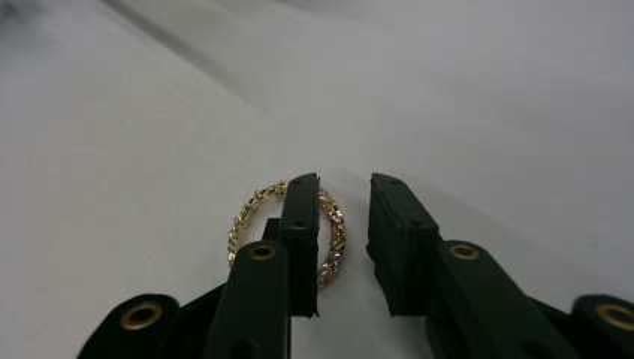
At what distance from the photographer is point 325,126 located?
0.15 metres

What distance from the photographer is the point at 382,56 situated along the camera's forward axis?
0.528ft

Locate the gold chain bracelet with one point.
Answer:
[334, 238]

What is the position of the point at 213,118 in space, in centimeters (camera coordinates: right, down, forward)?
(-5.2, -3.1, 16.5)

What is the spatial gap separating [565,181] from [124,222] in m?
0.17

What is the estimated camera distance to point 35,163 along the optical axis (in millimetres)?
179

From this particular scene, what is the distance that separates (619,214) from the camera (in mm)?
101

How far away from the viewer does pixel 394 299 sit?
0.08 meters

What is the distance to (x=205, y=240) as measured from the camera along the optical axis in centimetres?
12.9

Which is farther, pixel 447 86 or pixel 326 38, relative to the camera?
pixel 326 38

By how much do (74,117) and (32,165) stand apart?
3.5 centimetres

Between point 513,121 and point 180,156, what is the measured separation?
0.480ft

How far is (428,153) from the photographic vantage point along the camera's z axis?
0.13 m

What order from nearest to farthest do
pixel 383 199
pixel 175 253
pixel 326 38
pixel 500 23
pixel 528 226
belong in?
1. pixel 383 199
2. pixel 528 226
3. pixel 175 253
4. pixel 500 23
5. pixel 326 38

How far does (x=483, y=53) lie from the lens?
147 millimetres

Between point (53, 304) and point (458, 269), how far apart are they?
15.3 centimetres

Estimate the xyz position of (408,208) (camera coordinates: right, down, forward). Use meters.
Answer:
(0.022, 0.007, 0.078)

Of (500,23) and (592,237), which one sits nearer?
(592,237)
